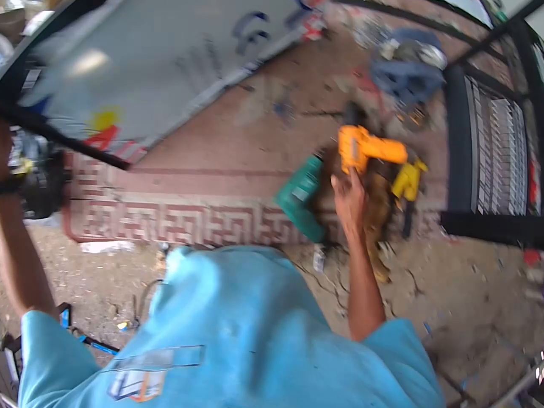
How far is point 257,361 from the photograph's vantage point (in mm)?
193

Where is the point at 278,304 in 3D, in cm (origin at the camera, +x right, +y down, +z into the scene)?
(1.1, 12.4, 30.5)

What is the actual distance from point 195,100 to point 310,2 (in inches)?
15.14

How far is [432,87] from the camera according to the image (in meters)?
0.59

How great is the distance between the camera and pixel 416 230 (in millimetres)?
673

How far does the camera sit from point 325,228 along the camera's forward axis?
0.65m

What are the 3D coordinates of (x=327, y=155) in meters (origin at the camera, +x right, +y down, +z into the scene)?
(0.134, -0.114, 0.609)

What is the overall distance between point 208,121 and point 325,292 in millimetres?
1164

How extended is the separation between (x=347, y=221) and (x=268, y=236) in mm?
212

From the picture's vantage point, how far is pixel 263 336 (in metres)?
0.23

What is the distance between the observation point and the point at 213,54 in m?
0.47

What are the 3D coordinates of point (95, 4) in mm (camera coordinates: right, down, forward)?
(-211, -253, 194)

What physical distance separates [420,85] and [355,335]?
2.084ft

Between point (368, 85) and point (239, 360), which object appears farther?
point (368, 85)

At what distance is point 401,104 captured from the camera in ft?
2.21

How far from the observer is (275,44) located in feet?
1.83

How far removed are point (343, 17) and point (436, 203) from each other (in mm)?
636

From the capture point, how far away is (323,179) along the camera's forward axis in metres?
0.61

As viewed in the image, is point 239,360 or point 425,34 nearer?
point 239,360

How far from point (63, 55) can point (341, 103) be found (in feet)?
2.08
